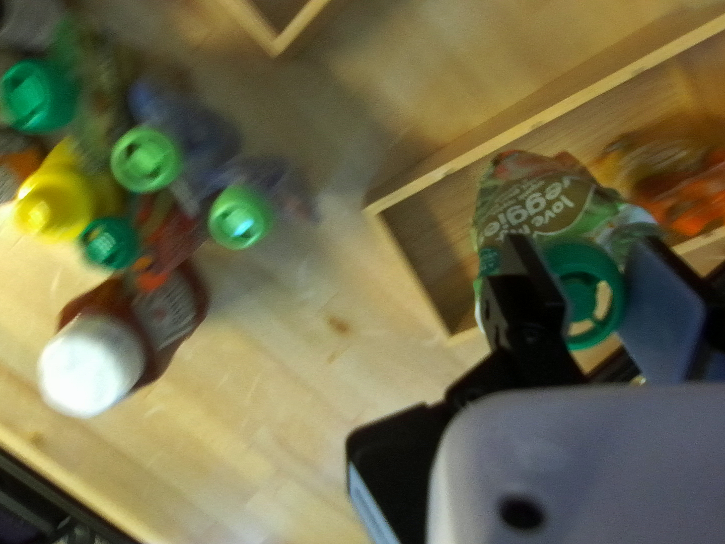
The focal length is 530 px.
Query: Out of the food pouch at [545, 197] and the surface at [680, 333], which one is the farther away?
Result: The food pouch at [545, 197].
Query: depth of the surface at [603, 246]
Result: Approximately 16.7 cm.
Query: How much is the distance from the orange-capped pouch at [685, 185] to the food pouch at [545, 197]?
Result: Approximately 18.3 cm.
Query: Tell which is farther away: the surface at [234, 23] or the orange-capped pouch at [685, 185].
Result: The surface at [234, 23].
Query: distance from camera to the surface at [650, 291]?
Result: Approximately 15.3 cm.
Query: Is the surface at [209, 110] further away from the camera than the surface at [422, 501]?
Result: Yes.
